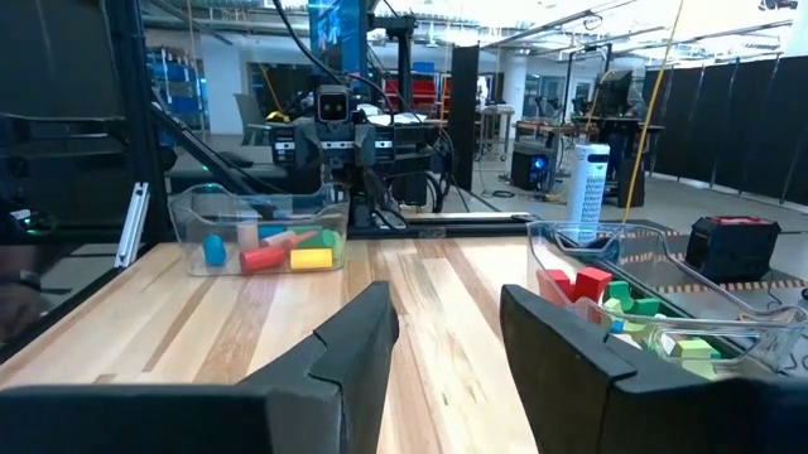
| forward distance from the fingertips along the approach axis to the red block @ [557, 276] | 0.350 metres. |
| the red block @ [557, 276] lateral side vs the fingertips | Right. |
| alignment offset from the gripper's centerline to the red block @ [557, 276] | 0.168 metres to the right, 0.172 metres down. |
